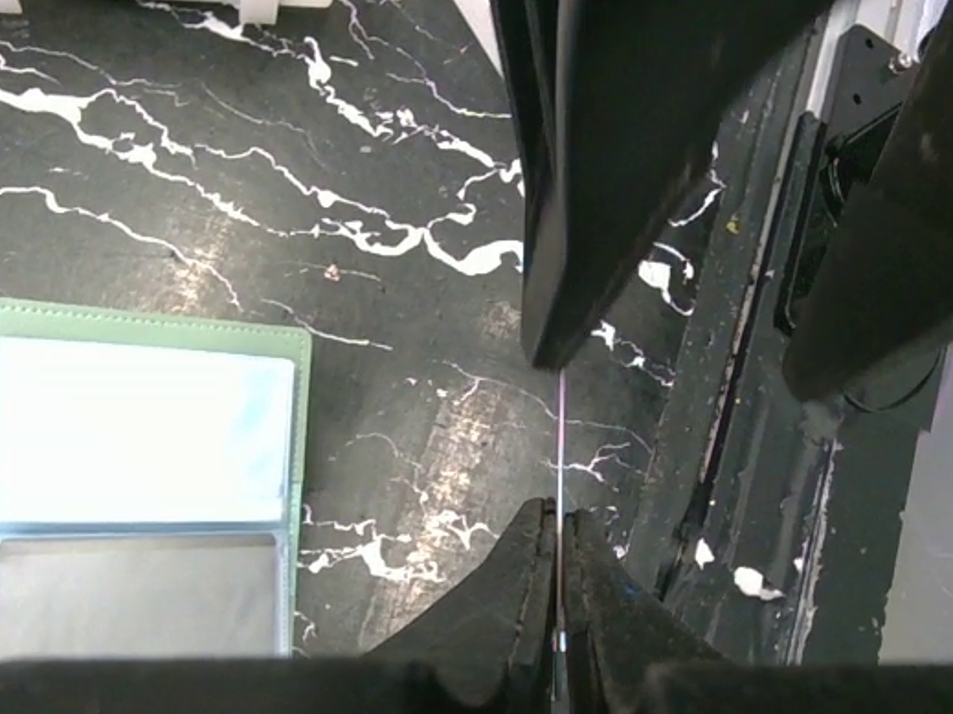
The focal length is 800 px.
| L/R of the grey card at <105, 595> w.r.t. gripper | left |
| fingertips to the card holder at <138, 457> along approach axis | 8.4 cm |
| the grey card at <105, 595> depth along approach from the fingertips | 4.2 cm |
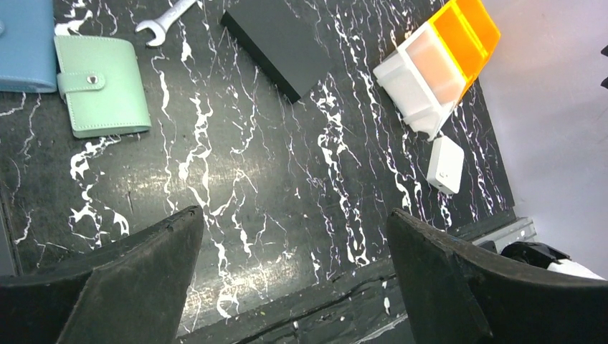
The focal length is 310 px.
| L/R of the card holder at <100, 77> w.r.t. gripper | left |
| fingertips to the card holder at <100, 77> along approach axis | 20.6 cm |
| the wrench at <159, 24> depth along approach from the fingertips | 31.6 cm |
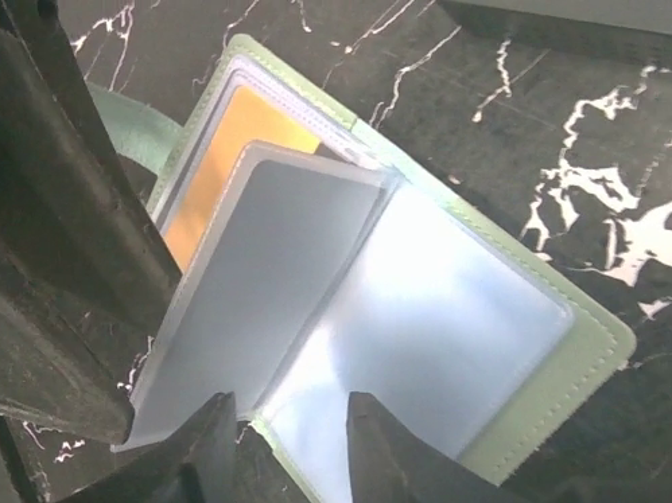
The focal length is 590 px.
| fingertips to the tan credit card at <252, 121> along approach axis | 8.3 cm |
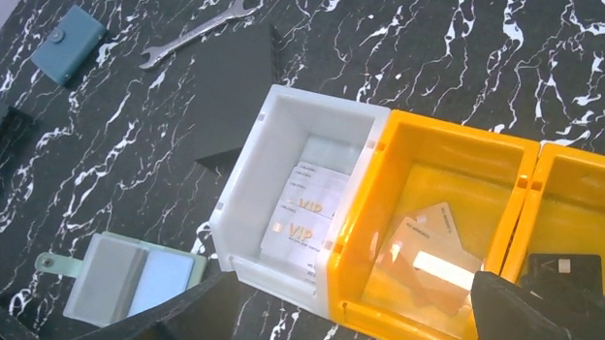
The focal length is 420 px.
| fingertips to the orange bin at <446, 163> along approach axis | 20.2 cm |
